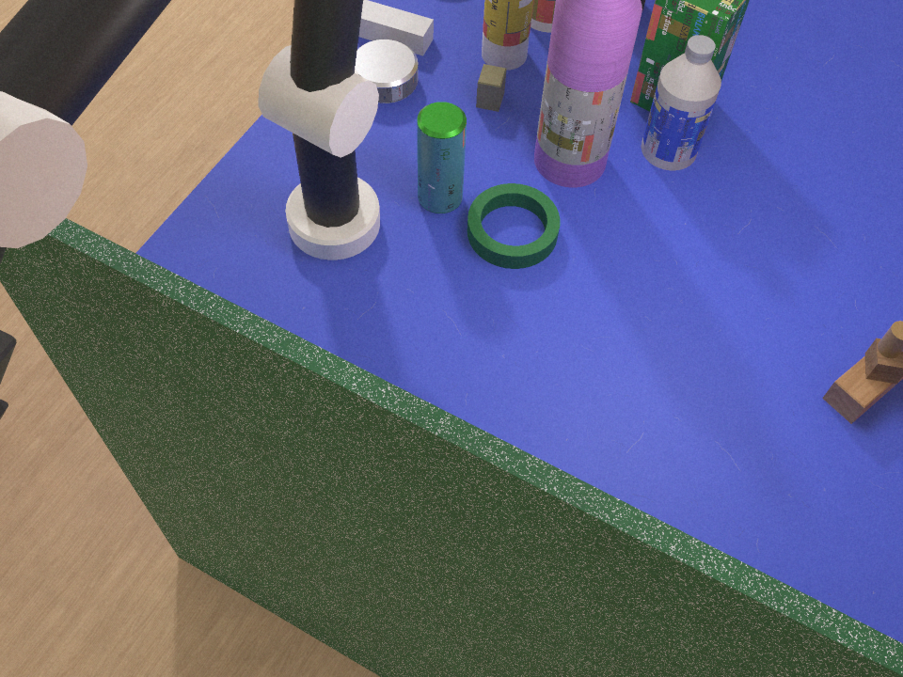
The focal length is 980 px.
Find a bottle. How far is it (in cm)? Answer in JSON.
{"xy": [682, 106], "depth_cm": 110.2}
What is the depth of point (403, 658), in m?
1.341
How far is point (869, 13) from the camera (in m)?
1.347
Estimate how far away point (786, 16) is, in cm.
134.0
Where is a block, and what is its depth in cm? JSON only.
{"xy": [882, 365], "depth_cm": 97.6}
